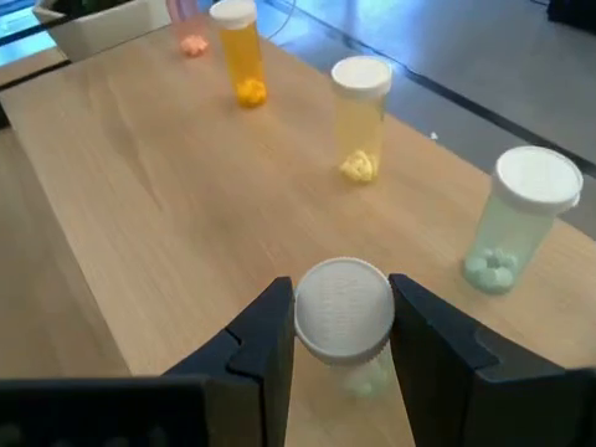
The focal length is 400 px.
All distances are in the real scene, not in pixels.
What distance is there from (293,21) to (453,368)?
2.787 meters

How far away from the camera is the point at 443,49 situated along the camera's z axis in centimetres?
219.3

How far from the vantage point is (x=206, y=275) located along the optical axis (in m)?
0.191

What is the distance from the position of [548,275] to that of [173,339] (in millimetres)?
165

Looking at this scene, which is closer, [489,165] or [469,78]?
[489,165]

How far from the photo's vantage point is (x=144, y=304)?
18.3cm

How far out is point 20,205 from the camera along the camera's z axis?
444 millimetres

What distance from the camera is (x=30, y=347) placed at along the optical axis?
0.336 metres

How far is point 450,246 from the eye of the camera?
18.9cm

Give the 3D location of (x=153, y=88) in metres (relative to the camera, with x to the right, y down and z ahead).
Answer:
(-0.106, -0.099, 0.297)

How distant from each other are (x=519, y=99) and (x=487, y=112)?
0.623 feet

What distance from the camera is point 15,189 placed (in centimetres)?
46.3

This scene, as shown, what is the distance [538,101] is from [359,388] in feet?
6.918

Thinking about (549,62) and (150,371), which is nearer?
(150,371)

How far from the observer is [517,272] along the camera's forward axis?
164 mm

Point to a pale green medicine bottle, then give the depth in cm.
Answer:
(517, 217), 13.5 cm

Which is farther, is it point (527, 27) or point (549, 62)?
point (527, 27)

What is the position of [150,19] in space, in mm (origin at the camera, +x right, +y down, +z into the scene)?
(-162, -225, 442)
